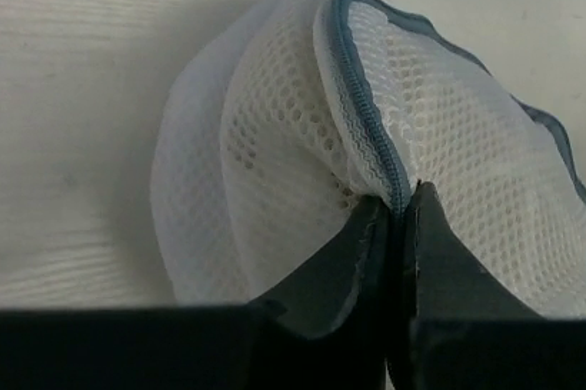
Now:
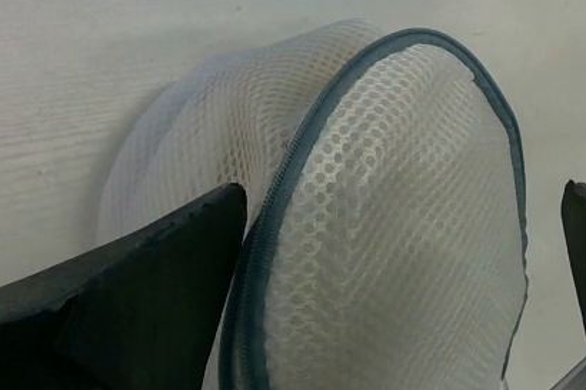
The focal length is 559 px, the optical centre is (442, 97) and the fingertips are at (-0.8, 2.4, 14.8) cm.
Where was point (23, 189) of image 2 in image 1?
[91, 76]
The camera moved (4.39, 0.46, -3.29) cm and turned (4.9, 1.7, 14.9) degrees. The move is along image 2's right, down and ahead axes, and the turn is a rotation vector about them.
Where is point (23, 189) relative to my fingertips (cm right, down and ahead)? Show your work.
In image 1: (91, 76)
Lens distortion: small
Corrected for the turn = (91, 76) rotated by (-4.9, -1.7, -14.9) degrees = (78, 219)
Parallax in x = 78 - 23 = 55 px
Pixels from centre = 78 - 442 = -364 px
Depth = (focal length × move right - pixels from centre × move ahead) / parallax = (559 × 4.39 - (-364) × (-3.29)) / 55 = (2454.01 - 1197.56) / 55 = 1256.45 / 55 = 22.8 cm
Right of the camera ≈ -17.4 cm
Down from the camera ≈ 3.8 cm
Offset = (right, down, depth) - fingertips = (-17.4, 3.8, 22.8) - (-0.8, 2.4, 14.8) = (-16.6, 1.4, 8.0) cm
Would closing now pinch that exact spot? no
